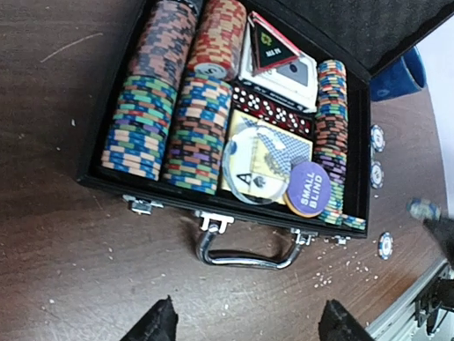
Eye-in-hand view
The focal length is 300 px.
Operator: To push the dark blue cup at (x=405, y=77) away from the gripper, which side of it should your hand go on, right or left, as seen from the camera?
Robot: Left.
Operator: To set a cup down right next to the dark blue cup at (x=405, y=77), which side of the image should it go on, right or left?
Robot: Right.
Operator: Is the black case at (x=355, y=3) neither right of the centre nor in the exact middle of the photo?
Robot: No.
